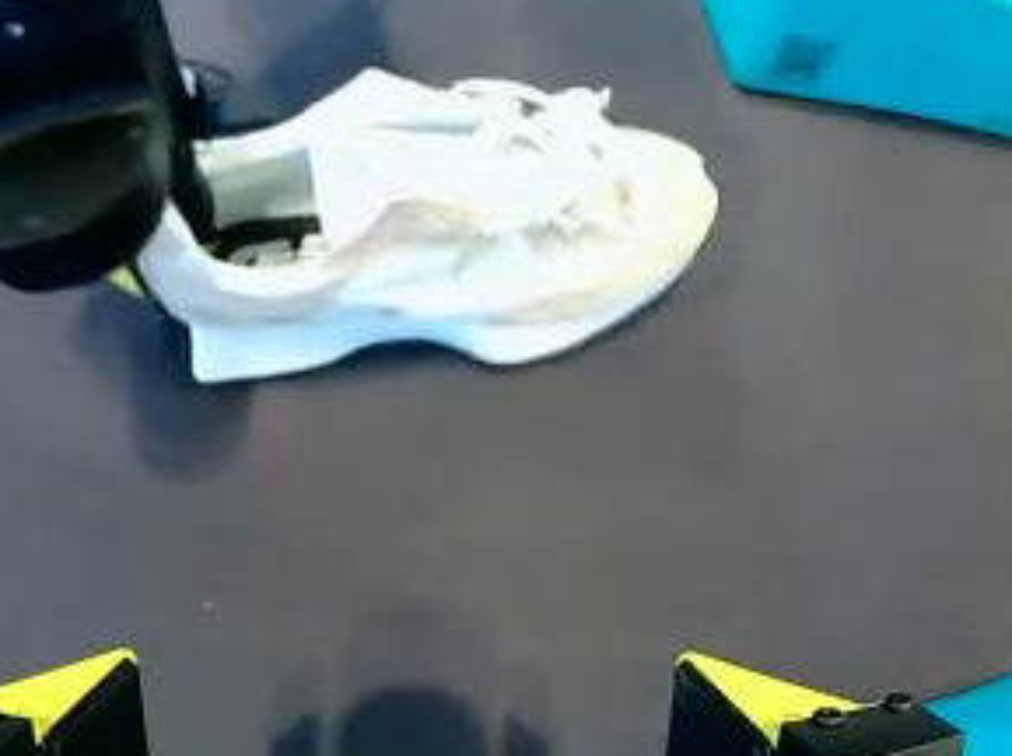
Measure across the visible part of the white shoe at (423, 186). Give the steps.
Real size ≈ 12.2 cm
Opposite edges: (418, 86), (433, 341)
Size in the image = √((433 − 418)² + (341 − 86)²) = 255 px
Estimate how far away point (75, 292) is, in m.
0.40
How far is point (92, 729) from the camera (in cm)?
9.4
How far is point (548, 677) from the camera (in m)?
0.33
